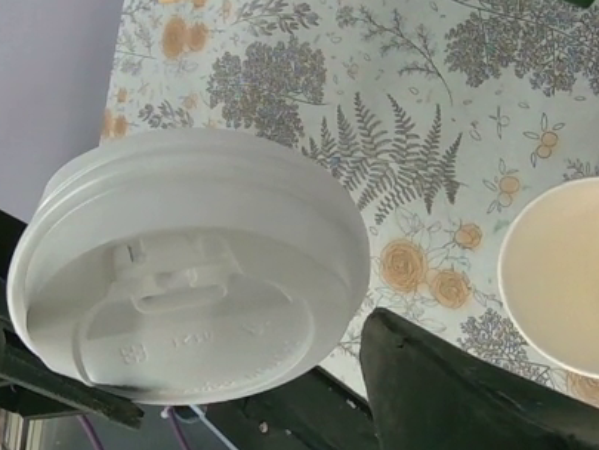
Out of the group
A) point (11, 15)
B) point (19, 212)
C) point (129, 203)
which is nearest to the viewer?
point (129, 203)

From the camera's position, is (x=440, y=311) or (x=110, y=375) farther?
(x=440, y=311)

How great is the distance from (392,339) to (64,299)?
0.230 feet

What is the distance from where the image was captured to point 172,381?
0.161 m

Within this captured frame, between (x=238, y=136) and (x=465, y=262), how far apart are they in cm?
35.7

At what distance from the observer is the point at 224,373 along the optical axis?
0.163 meters

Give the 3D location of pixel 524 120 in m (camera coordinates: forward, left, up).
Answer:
(0.440, -0.140, 0.066)

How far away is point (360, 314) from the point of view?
0.525 m

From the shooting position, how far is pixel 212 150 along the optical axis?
0.133 meters

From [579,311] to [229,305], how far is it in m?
0.261

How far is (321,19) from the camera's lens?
0.547 meters

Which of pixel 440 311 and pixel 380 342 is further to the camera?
pixel 440 311

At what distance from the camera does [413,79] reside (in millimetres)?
492

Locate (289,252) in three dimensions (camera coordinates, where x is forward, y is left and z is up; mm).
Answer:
(136, 3, -6)

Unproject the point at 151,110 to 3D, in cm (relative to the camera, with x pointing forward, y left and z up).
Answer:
(72.0, 17.1, 13.2)

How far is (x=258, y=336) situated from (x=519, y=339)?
329 millimetres

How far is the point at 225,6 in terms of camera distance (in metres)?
0.627

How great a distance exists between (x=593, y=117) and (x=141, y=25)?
0.503m

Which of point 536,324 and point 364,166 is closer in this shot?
point 536,324

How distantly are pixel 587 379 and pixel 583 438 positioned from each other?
0.376m

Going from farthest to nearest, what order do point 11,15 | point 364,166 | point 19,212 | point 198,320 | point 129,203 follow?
point 19,212, point 11,15, point 364,166, point 198,320, point 129,203

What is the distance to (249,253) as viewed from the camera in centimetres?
13.5

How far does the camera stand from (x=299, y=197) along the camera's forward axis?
0.138 m
